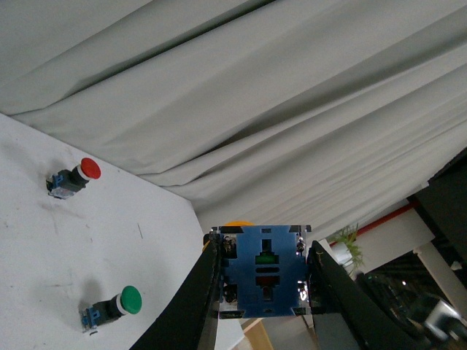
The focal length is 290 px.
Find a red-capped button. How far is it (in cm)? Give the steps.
Location: (90, 167)
Edge pixels: (82, 160), (99, 177)
Apparent span = sqrt((99 - 82)^2 + (177 - 160)^2) = 24 px
Actual span ≈ 3.6 cm
Distance = focal length * actual span / apparent span = 290 * 3.6 / 24 = 43.5 cm
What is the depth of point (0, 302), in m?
0.308
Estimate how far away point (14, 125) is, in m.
0.454
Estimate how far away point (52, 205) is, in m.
0.444
